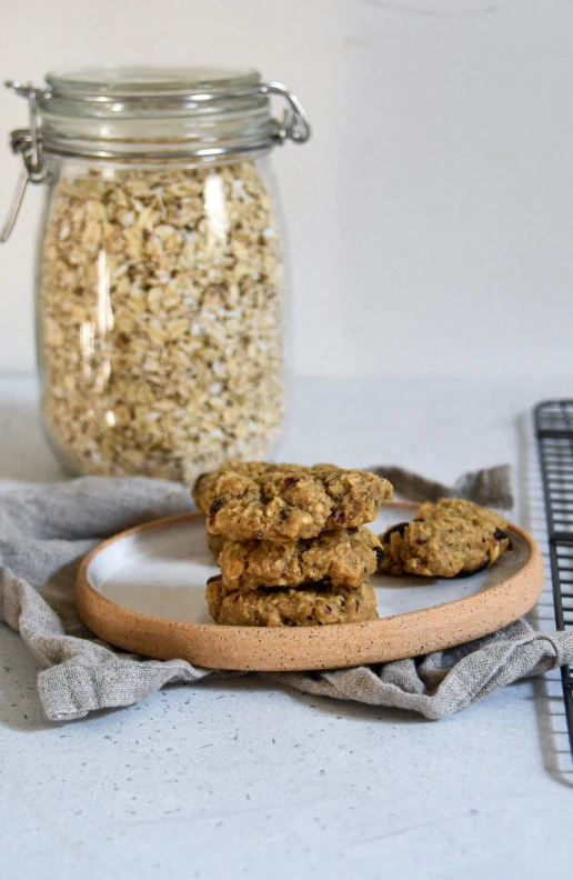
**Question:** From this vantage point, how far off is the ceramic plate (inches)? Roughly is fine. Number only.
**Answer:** 26

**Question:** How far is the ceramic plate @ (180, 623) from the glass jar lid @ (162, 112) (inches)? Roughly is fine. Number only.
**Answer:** 10

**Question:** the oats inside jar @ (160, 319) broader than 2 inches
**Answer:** Yes.

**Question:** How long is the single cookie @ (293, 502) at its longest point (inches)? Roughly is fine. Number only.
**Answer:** 3

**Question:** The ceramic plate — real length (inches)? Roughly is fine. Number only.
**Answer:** 7

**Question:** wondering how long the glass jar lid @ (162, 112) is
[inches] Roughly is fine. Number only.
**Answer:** 5

